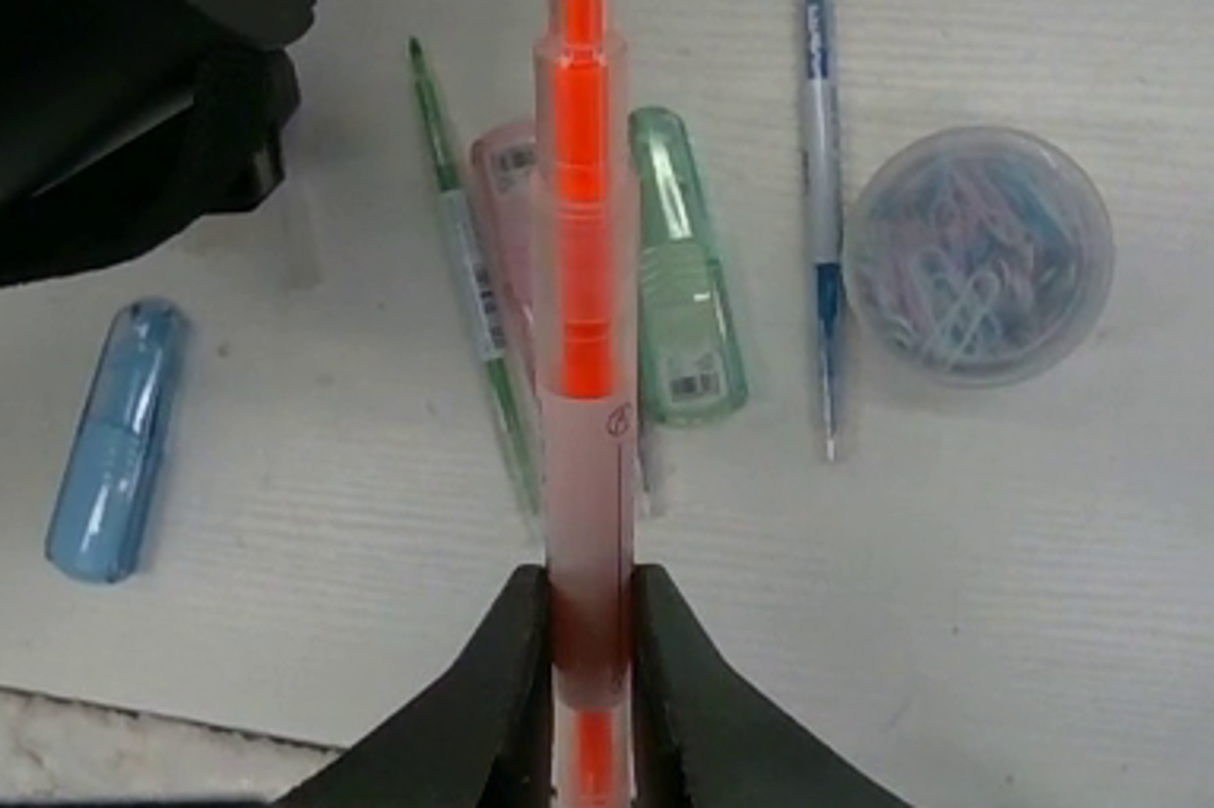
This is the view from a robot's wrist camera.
Would the centre of the photo get closer to the blue capsule at (112, 445) if the blue capsule at (112, 445) were nudged slightly leftward?
[A] yes [B] no
B

Which way should a wrist camera swing, right or left, to re-center its view from the blue capsule at (112, 445) to the blue pen at (825, 175)?
[A] right [B] left
A

Suppose a half-photo thumbnail must exclude the blue pen at (825, 175). Which half, right or left, should it show?
[A] right [B] left
B

Reading the image line by line, starting at the top like a page of text, which of the blue capsule at (112, 445) or the blue pen at (825, 175) comes earlier?
[A] the blue capsule [B] the blue pen
B

